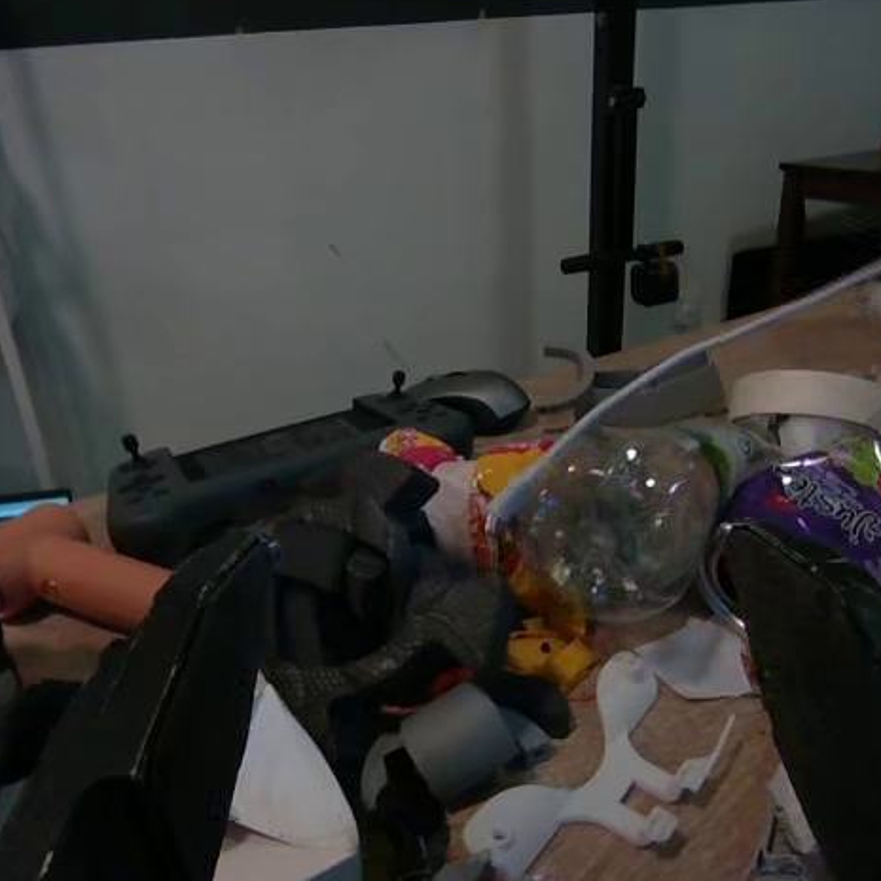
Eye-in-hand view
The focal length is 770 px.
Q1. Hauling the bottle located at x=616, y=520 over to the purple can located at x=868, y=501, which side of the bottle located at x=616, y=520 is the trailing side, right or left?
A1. left

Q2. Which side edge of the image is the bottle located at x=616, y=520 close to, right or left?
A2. right

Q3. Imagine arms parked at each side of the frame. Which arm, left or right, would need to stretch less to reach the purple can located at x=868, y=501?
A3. right

